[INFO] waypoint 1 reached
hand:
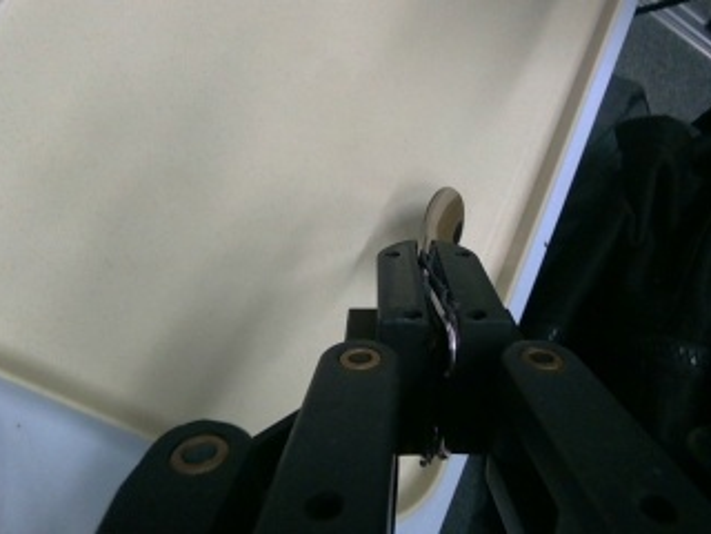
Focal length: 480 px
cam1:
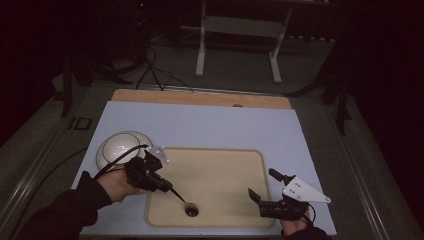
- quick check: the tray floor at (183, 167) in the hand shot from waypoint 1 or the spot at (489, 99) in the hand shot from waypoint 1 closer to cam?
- The tray floor at (183, 167) in the hand shot from waypoint 1.
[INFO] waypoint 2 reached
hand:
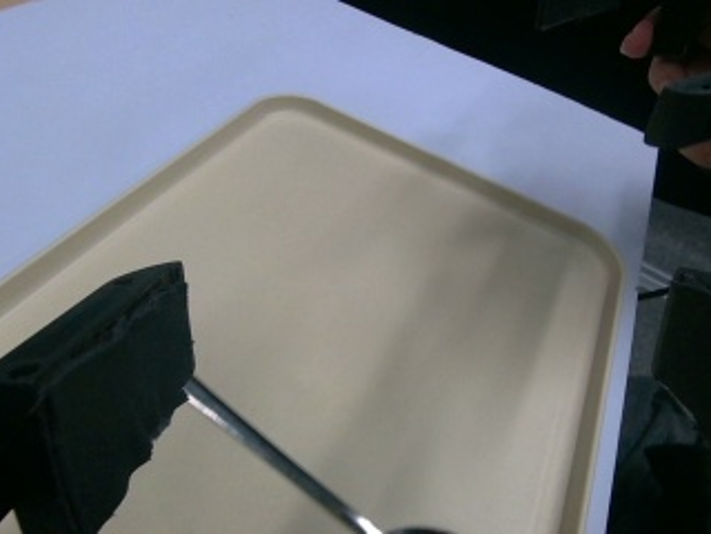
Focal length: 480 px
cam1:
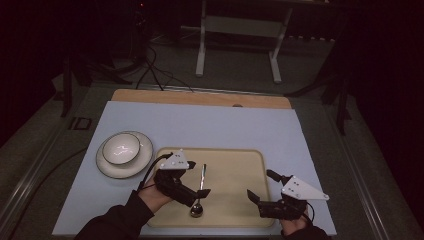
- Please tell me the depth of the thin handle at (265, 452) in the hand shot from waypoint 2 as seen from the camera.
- Around 20 centimeters.
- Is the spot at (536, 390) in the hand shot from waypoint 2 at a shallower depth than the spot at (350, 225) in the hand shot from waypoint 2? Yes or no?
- Yes.
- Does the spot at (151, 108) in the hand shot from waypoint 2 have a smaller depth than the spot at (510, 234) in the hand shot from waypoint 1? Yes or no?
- No.
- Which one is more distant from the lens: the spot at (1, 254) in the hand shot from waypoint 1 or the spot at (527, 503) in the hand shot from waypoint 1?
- The spot at (1, 254) in the hand shot from waypoint 1.
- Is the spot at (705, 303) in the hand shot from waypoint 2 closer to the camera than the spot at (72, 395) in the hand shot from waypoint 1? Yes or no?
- Yes.
